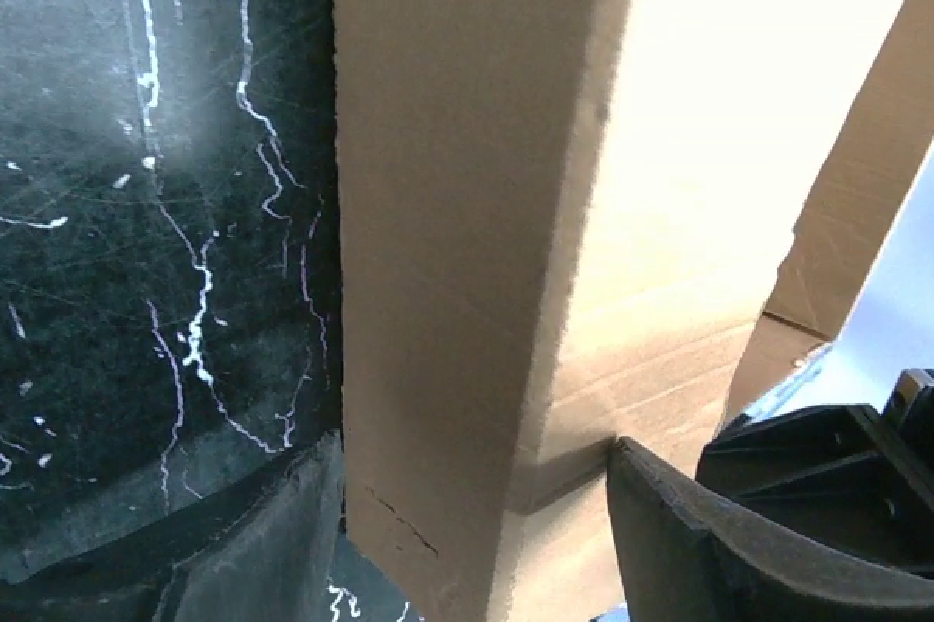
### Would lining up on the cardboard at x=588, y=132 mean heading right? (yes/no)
yes

